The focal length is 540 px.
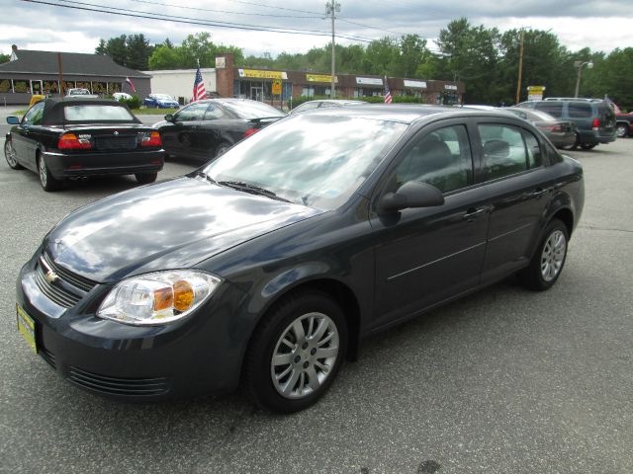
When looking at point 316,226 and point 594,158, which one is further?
point 594,158

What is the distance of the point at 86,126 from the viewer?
8.20 m

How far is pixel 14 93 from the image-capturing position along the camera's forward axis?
54594 mm

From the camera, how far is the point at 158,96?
54188mm

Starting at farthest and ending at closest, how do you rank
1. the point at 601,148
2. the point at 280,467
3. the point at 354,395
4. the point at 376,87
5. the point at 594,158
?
the point at 376,87
the point at 601,148
the point at 594,158
the point at 354,395
the point at 280,467

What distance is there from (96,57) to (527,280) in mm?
68831

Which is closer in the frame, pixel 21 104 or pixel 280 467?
pixel 280 467

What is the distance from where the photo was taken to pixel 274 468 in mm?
2443

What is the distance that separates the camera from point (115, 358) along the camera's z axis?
2346mm

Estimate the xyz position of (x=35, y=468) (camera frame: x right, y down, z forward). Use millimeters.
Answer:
(-1239, 1021, 2383)

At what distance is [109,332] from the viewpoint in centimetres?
236

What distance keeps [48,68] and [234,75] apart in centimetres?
1971

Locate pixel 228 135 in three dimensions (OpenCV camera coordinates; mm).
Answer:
(-1672, -1937, 10336)

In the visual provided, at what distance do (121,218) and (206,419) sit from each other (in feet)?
3.96

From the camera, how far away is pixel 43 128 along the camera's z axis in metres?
8.41

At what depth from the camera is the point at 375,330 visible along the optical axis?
3.22 m

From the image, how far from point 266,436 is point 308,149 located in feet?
6.15

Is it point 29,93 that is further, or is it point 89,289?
point 29,93

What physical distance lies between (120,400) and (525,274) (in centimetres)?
356

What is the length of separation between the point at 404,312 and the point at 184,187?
1651mm

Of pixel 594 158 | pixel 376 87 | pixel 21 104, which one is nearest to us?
pixel 594 158

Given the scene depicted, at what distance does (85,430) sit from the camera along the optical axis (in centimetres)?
265

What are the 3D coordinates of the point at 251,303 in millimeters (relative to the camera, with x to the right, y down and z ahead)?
(-301, 310, 2514)
